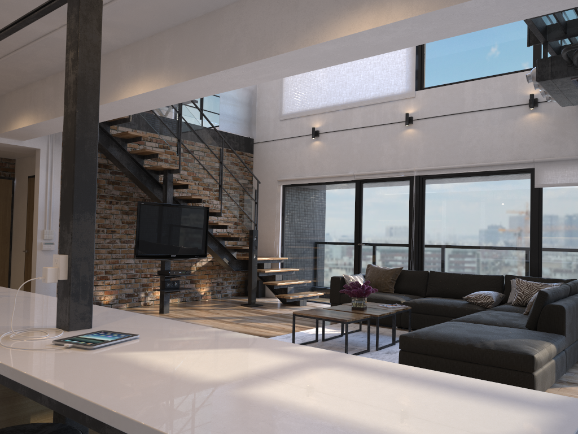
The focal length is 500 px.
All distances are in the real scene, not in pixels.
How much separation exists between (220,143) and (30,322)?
6.97m

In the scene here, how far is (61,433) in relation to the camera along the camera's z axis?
1629 mm

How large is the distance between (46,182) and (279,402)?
6242mm

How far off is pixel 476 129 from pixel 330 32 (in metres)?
4.60

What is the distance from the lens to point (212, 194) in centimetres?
869

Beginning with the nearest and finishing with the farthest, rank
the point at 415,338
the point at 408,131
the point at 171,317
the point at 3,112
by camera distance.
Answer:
the point at 415,338
the point at 3,112
the point at 171,317
the point at 408,131

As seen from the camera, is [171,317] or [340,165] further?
[340,165]

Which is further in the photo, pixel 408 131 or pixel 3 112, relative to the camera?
pixel 408 131

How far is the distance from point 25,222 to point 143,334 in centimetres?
660

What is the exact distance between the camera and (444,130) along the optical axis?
711 centimetres

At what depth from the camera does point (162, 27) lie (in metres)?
3.82

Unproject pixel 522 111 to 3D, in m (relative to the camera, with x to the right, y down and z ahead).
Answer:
(3.02, -1.46, 6.46)

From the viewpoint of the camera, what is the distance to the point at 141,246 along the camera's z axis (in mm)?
6491

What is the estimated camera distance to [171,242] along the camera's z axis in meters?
6.85

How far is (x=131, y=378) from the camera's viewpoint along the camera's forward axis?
4.35 feet

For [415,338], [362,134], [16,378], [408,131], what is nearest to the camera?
[16,378]

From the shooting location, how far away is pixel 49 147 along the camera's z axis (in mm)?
6501

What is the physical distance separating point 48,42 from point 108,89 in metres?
0.58

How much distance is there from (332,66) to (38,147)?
4702 millimetres

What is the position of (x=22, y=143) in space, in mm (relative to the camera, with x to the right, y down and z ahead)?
(-3327, -1017, 6258)

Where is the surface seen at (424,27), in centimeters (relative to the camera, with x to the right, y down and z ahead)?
(72, -105, 266)

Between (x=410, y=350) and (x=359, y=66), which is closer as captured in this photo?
(x=410, y=350)

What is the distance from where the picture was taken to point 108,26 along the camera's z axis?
3820mm
